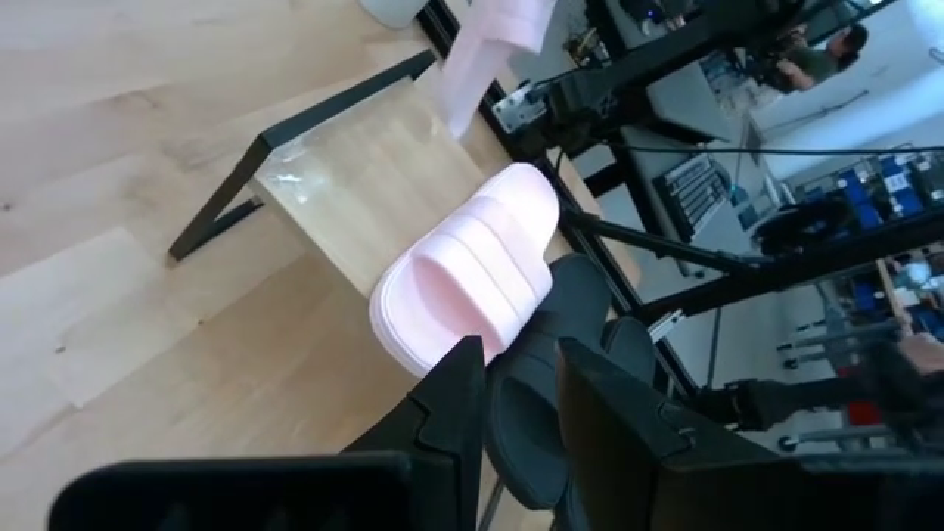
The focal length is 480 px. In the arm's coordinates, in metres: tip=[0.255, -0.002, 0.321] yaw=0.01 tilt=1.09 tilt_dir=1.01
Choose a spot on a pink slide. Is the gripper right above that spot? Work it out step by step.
Pink slide: at (463, 288)
Where the gripper would land: (133, 464)
Offset right in the image ≈ 0.111 m
Offset up in the image ≈ 0.102 m
Image right, in the arm's axes = (cos(yaw), sin(yaw)) = (cos(0.01), sin(0.01)) = (1.000, 0.010)
Image up, in the arm's axes = (-sin(yaw), cos(yaw)) = (-0.010, 1.000)
Move = offset right · image right + offset up · image up = 0.111 · (1.000, 0.010) + 0.102 · (-0.010, 1.000) = (0.110, 0.103) m
New position = tip + move = (0.255, -0.002) + (0.110, 0.103) = (0.365, 0.101) m
Length of the move = √(0.110² + 0.103²) = 0.151 m
Lined up (within 0.02 m)? 0.151 ≥ 0.02, so no
